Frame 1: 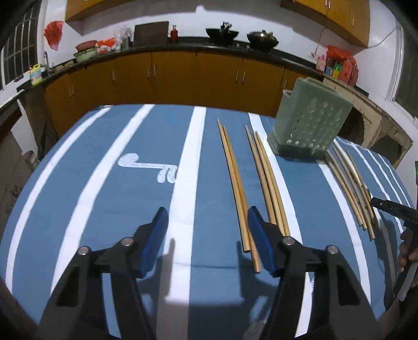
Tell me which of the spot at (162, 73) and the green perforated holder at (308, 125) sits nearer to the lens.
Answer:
the green perforated holder at (308, 125)
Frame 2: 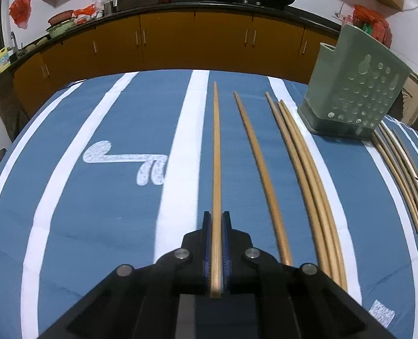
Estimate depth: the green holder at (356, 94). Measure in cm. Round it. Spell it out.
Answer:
fifteen centimetres
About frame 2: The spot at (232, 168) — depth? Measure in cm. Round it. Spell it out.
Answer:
sixteen centimetres
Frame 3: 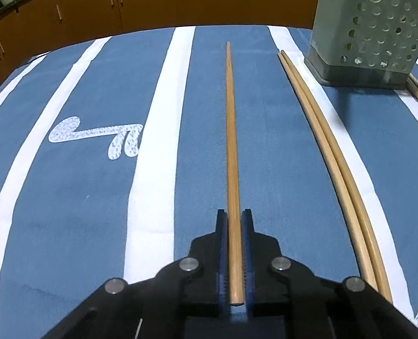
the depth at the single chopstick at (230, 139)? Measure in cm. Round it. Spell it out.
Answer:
sixteen centimetres
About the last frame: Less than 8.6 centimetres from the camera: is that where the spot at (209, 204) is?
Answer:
nope
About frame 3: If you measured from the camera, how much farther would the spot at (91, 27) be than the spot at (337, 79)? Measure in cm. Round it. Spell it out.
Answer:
ninety-five centimetres
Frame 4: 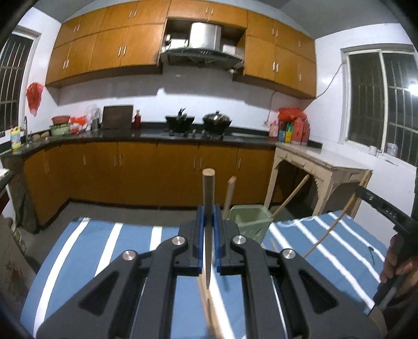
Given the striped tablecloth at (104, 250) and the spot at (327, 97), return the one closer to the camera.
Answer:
the striped tablecloth at (104, 250)
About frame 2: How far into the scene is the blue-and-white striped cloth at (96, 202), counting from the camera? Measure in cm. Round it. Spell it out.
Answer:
thirteen centimetres
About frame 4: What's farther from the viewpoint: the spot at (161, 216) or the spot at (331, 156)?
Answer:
the spot at (161, 216)
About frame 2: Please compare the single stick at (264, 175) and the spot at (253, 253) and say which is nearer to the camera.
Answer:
the spot at (253, 253)
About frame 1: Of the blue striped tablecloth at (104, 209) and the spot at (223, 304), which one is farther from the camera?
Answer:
the blue striped tablecloth at (104, 209)
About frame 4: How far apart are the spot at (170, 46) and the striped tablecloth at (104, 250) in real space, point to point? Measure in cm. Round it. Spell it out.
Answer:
two hundred thirteen centimetres
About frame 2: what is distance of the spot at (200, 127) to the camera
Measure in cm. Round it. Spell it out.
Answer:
twenty centimetres
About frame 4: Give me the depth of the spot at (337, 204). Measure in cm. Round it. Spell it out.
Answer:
one hundred forty-two centimetres
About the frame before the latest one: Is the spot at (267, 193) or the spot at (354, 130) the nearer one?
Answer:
the spot at (267, 193)
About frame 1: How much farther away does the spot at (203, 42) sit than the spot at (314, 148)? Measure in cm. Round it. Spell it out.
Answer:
one hundred eight centimetres
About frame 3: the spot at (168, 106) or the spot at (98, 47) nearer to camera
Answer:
the spot at (168, 106)
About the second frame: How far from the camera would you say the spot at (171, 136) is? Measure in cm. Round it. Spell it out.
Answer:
eighteen centimetres
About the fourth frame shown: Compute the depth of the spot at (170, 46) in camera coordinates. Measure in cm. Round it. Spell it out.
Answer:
one hundred fifty-two centimetres
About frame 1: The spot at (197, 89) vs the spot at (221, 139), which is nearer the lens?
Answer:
the spot at (221, 139)
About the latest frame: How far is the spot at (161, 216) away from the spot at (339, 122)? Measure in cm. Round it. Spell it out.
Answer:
two hundred twenty-seven centimetres
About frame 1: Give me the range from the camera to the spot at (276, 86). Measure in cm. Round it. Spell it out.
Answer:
one hundred twenty centimetres
